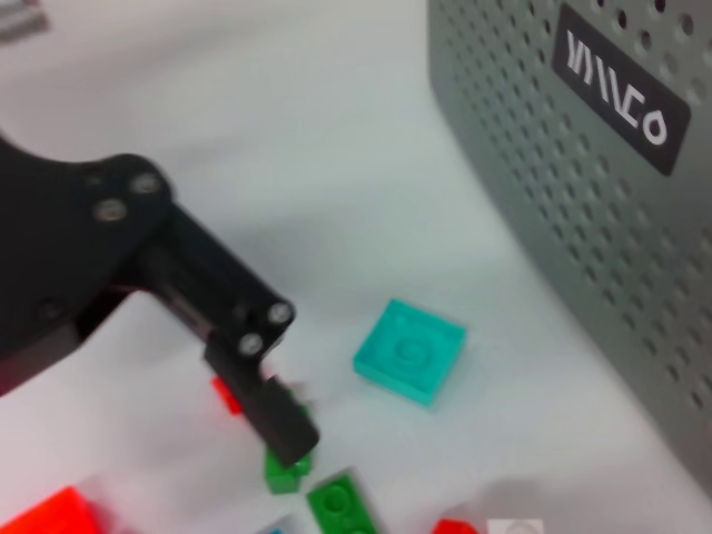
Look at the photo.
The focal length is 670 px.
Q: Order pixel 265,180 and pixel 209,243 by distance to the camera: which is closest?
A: pixel 209,243
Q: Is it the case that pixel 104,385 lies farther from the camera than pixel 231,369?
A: yes
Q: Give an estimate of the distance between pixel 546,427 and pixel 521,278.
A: roughly 0.065 m
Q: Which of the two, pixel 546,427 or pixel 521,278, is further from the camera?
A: pixel 521,278
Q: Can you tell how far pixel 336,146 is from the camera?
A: roughly 0.333 m
